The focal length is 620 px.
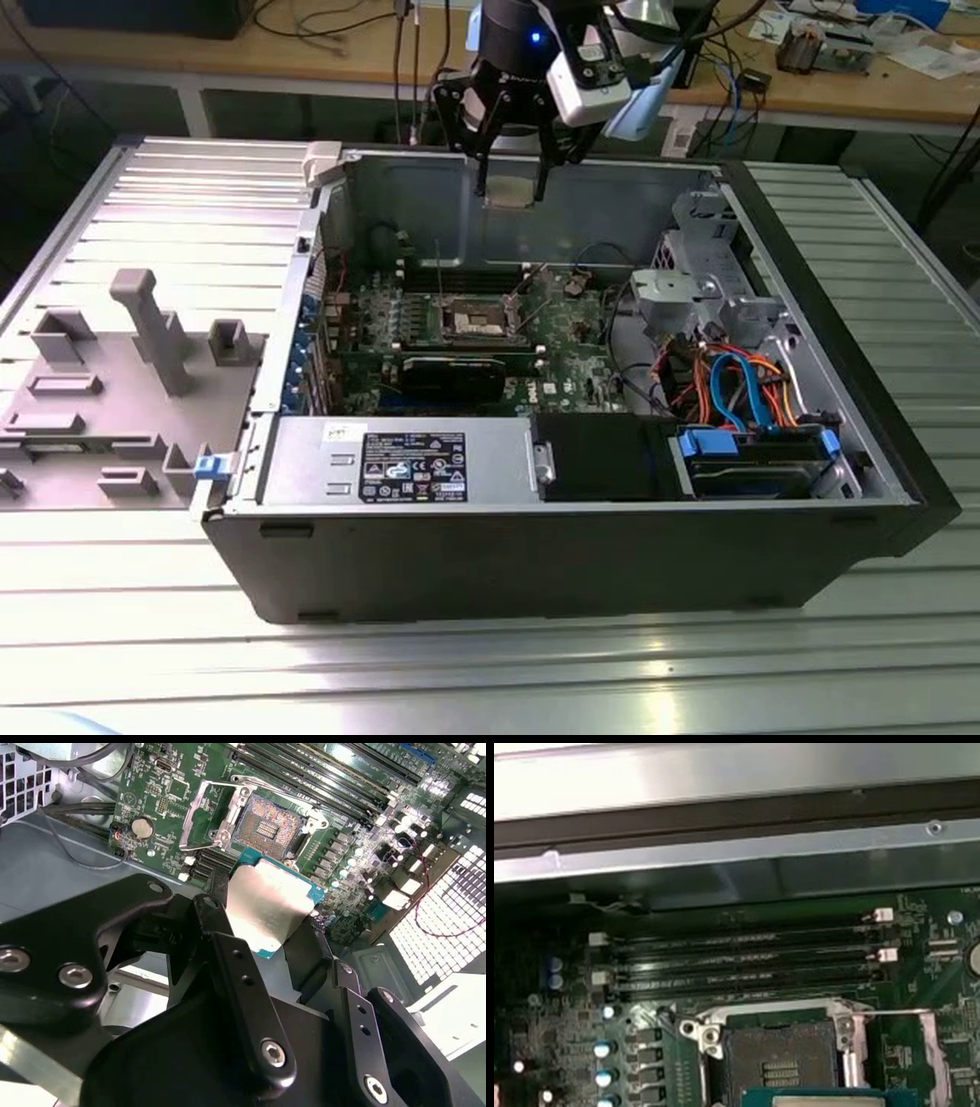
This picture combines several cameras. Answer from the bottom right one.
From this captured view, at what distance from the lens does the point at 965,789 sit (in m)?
0.178

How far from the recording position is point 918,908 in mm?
323

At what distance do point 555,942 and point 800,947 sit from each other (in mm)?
132

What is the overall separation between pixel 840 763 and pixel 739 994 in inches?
5.87

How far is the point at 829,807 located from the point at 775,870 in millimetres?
80

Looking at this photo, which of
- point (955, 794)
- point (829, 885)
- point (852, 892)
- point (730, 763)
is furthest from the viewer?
point (730, 763)

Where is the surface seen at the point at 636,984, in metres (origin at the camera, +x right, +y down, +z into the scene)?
(-0.053, 0.032, 0.333)

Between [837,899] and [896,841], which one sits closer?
[896,841]

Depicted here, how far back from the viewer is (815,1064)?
317mm

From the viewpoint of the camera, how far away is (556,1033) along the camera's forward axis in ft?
1.106

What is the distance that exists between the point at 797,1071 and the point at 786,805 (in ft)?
0.577

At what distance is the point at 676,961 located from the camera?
33.2 centimetres

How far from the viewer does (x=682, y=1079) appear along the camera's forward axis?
0.326 m

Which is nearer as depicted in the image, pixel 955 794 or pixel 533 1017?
pixel 955 794

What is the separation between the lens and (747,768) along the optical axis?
1.209 feet

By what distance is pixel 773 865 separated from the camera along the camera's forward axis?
25.0cm

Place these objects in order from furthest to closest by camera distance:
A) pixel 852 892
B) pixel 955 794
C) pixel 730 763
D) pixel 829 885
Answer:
pixel 730 763
pixel 852 892
pixel 829 885
pixel 955 794

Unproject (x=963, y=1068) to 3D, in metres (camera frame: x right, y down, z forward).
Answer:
(0.118, 0.075, 0.311)

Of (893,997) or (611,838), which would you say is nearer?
(611,838)

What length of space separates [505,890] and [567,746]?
0.481 ft

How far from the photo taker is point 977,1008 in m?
0.314

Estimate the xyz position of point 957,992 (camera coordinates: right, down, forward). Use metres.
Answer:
(0.116, 0.036, 0.316)

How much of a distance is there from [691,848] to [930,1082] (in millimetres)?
201
